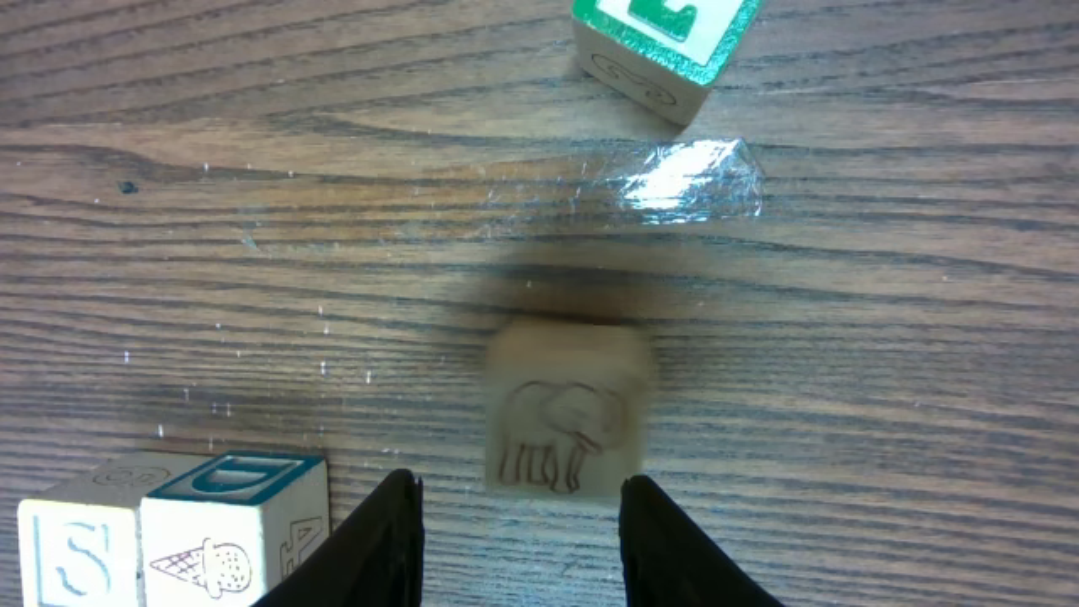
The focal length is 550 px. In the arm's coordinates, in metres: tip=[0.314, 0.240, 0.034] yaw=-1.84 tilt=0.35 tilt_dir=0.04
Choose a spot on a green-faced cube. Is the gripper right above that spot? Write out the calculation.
Green-faced cube: at (658, 44)
Going straight down, the gripper lands at: (554, 425)
Gap right in the picture ≈ 0.021 m
Gap up in the picture ≈ 0.079 m
Picture right, in the arm's axes = (cos(yaw), sin(yaw)) = (cos(-1.84), sin(-1.84)) = (-0.266, -0.964)
Picture up, in the arm's axes = (-sin(yaw), cos(yaw)) = (0.964, -0.266)
Move = gap right * picture right + gap up * picture up = 0.021 * (-0.266, -0.964) + 0.079 * (0.964, -0.266) = (0.071, -0.041) m
New position = tip + move = (0.314, 0.240) + (0.071, -0.041) = (0.385, 0.199) m
Distance to move = sqrt(0.071^2 + (-0.041)^2) = 0.082 m
Lined up (within 0.02 m)? 0.082 >= 0.02, so no
